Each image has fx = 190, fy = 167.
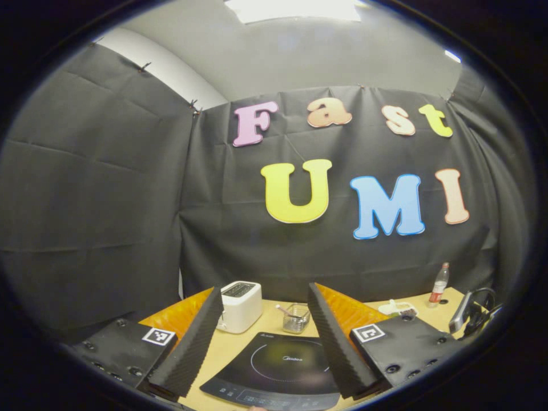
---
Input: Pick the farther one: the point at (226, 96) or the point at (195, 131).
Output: the point at (226, 96)
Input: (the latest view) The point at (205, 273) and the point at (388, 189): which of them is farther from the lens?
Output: the point at (205, 273)
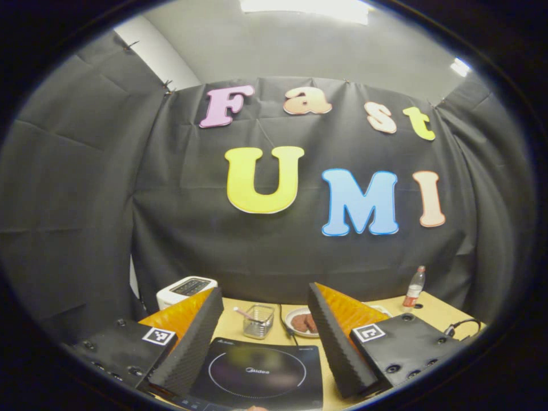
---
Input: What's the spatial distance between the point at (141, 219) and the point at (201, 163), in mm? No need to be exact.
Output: 448 millimetres
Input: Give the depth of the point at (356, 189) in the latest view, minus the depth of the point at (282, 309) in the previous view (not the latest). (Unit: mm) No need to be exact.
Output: 239 millimetres
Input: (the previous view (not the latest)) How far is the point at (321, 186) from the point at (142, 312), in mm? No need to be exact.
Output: 1124 millimetres
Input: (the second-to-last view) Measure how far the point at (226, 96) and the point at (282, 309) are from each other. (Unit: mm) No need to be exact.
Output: 3458 millimetres
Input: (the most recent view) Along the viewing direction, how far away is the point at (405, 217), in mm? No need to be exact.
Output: 707 millimetres
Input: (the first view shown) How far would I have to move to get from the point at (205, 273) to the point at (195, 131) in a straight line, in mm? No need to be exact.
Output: 1070 millimetres
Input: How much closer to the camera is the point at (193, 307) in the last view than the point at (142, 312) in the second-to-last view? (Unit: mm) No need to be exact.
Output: 450 millimetres
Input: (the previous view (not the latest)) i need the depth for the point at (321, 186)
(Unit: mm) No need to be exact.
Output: 840 millimetres
